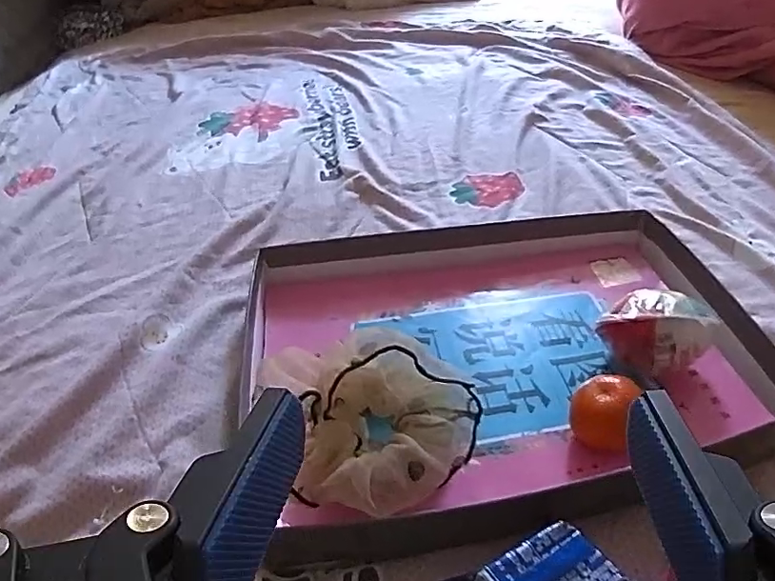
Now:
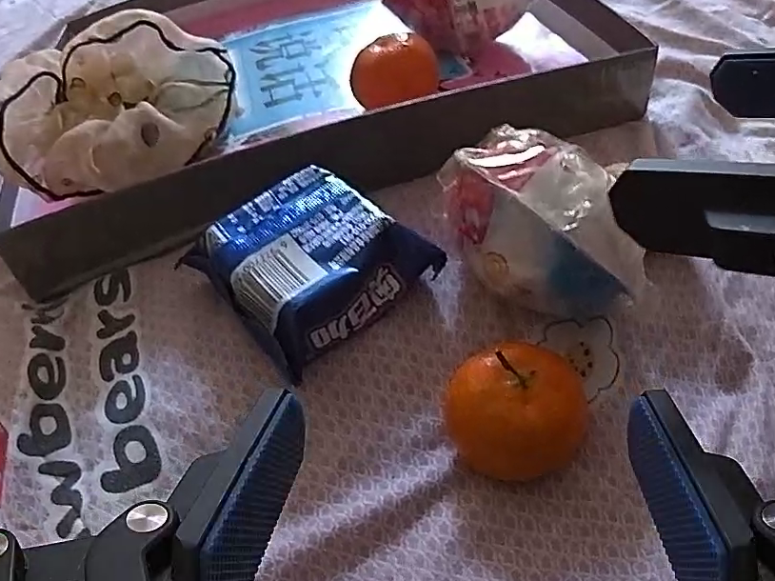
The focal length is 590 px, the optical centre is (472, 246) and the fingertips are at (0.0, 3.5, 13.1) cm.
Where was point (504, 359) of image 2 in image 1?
out of view
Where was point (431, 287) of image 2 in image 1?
out of view
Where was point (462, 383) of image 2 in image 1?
out of view
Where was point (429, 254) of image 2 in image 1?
out of view
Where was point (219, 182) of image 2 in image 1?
[472, 517]
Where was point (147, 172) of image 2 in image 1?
[409, 500]
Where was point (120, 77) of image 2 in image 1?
[374, 396]
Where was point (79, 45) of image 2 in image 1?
[345, 371]
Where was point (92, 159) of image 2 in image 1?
[369, 493]
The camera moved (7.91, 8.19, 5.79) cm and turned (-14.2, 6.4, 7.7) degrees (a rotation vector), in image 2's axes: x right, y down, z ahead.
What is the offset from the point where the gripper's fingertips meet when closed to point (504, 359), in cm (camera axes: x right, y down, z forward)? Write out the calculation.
Match in image 1: out of view, so can't triangulate
Depth ≈ 15.5 cm
Right of the camera = (x - centre x) · depth / focal length = (504 - 472) · 15.5 / 590 = 0.8 cm
Down from the camera = (y - centre y) · depth / focal length = (359 - 246) · 15.5 / 590 = 3.0 cm
From the fingertips = (right, down, depth) - fingertips = (0.8, 3.0, 15.5) - (0.0, 3.5, 13.1) = (0.8, -0.5, 2.4) cm
If I closed now, would that point be between the fingertips? no
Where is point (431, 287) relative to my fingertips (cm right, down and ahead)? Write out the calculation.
Match in image 1: out of view, so can't triangulate
Depth ≈ 19.7 cm
Right of the camera = (x - centre x) · depth / focal length = (431 - 472) · 19.7 / 590 = -1.4 cm
Down from the camera = (y - centre y) · depth / focal length = (287 - 246) · 19.7 / 590 = 1.4 cm
From the fingertips = (right, down, depth) - fingertips = (-1.4, 1.4, 19.7) - (0.0, 3.5, 13.1) = (-1.4, -2.1, 6.6) cm
If I closed now, would that point be between the fingertips? no
